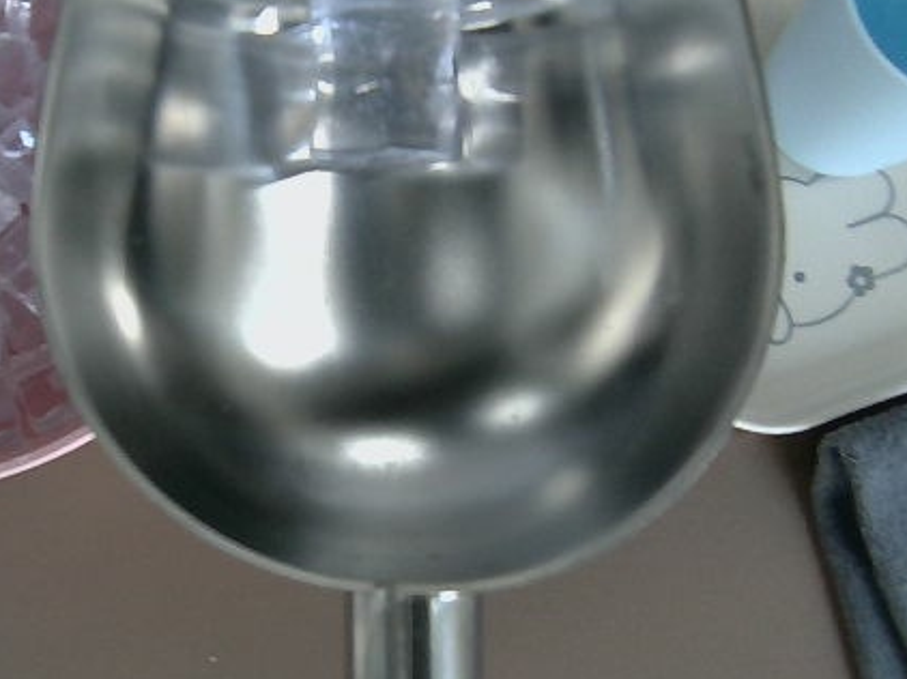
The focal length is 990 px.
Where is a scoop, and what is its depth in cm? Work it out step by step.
Position in the image: (405, 381)
Endpoints: (84, 412), (733, 412)
Span in the image = 733 - 84 = 649 px
True span ~ 8.5 cm
Distance from the camera = focal length * true span / span in the image = 990 * 8.5 / 649 = 13.0 cm
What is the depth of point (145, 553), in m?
0.337
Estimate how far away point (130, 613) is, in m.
0.335
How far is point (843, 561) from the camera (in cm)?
32.5
